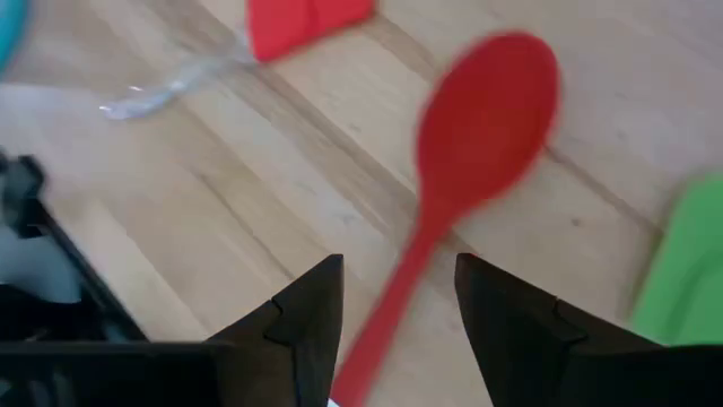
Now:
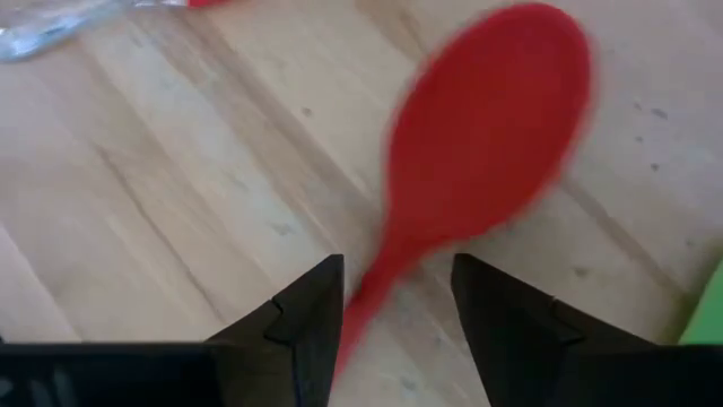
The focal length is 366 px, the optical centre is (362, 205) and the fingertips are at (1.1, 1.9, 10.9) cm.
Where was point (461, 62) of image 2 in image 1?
[464, 78]
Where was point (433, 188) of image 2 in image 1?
[454, 171]
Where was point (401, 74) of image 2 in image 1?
[421, 92]
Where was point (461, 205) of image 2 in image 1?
[476, 180]
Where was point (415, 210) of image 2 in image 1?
[442, 191]
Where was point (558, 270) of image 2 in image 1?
[558, 222]
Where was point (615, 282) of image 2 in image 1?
[602, 226]
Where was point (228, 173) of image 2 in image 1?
[300, 182]
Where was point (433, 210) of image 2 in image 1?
[455, 187]
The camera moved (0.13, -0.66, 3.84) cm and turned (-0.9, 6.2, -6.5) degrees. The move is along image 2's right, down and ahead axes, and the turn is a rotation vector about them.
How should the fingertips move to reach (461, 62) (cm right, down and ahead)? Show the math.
Match in image 1: (464, 78)
Lens distortion: small
With the camera's turn undone = (464, 78) rotated by (0.9, -6.2, 6.5) degrees = (437, 85)
Disparity in x = 437 − 461 = -24 px
Pixels from centre = 437 − 362 = 75 px
Depth = (focal length × move right − pixels from centre × move ahead) ÷ disparity = (366 × 0.13 − 75 × 3.84) ÷ (-24) = (47.58 − 288) ÷ (-24) = -240.42 ÷ (-24) = 10.0 cm
Right of the camera = (x − centre x) × depth ÷ focal length = (461 − 362) × 10.0 ÷ 366 = 2.7 cm
Down from the camera = (y − centre y) × depth ÷ focal length = (62 − 205) × 10.0 ÷ 366 = -3.9 cm
Offset = (right, down, depth) − fingertips = (2.7, -3.9, 10.0) − (1.1, 1.9, 10.9) = (1.6, -5.8, -0.9) cm
Between the fingers? no
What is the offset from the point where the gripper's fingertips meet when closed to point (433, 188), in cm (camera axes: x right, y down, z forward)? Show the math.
Match in image 1: (454, 171)
Lens distortion: small, but there's too little parallax to triangulate reliably
Depth ≈ 9.7 cm
Right of the camera = (x − centre x) × depth ÷ focal length = (433 − 362) × 9.7 ÷ 366 = 1.9 cm
Down from the camera = (y − centre y) × depth ÷ focal length = (188 − 205) × 9.7 ÷ 366 = -0.5 cm
Offset = (right, down, depth) − fingertips = (1.9, -0.5, 9.7) − (1.1, 1.9, 10.9) = (0.8, -2.4, -1.2) cm
Between the fingers? no
